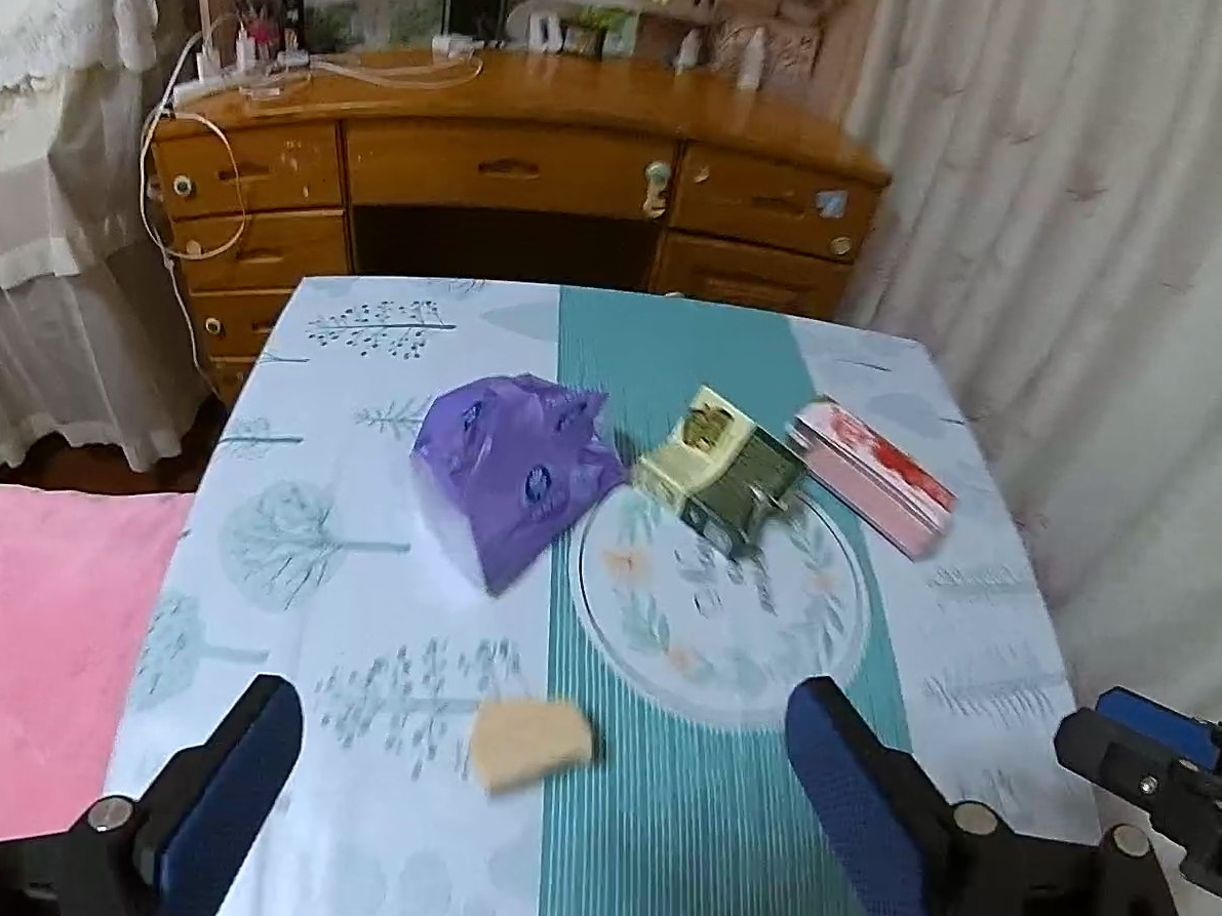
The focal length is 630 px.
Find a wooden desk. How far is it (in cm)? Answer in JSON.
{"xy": [516, 157], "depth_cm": 81.1}
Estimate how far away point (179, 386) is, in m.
1.140
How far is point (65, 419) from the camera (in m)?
1.095
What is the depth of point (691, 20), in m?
0.975
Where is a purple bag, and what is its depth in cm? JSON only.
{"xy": [513, 475], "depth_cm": 36.0}
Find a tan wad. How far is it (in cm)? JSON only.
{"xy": [527, 743], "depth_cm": 29.6}
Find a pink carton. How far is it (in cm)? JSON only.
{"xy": [871, 475], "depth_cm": 40.5}
